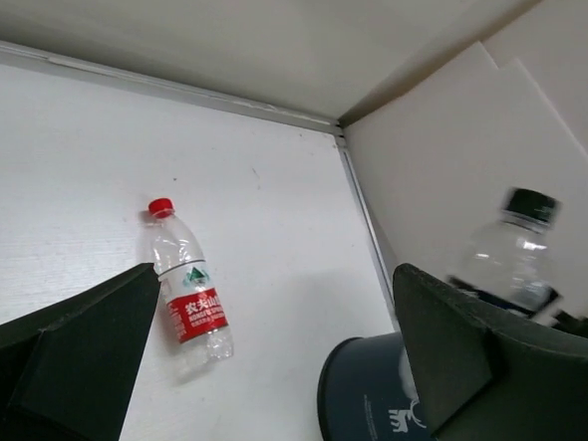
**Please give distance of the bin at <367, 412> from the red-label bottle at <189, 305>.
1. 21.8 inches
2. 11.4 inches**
2

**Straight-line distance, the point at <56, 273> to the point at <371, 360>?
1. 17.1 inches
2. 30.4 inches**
1

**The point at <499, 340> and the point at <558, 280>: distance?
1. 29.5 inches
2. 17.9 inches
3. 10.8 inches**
1

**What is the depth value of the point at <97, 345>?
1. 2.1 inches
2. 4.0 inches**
2

